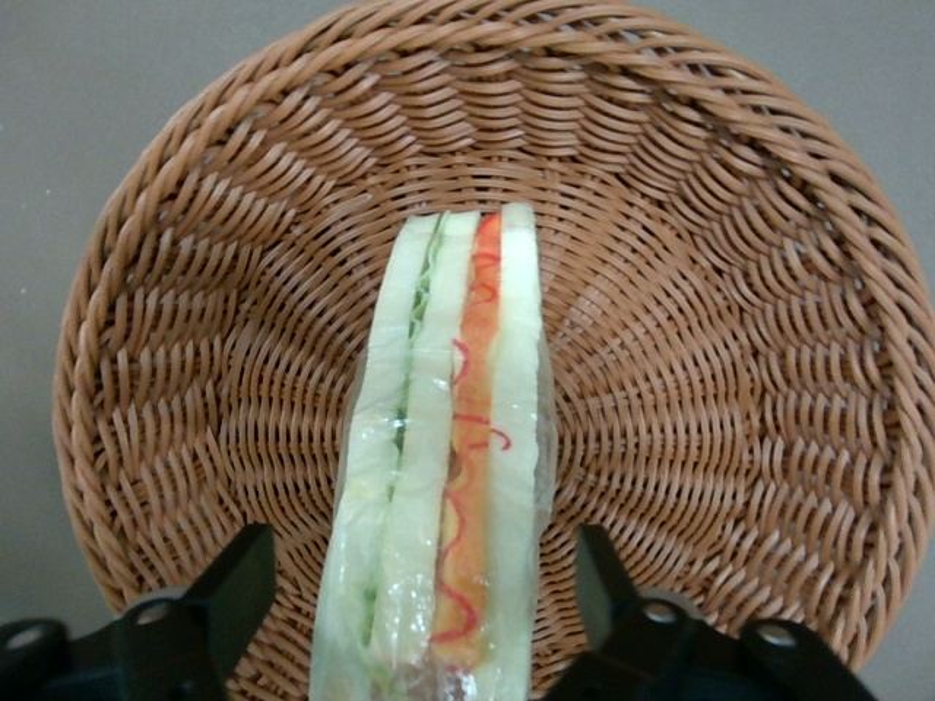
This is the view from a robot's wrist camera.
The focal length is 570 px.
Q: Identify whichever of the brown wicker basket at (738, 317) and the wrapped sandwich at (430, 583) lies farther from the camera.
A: The brown wicker basket lies farther out.
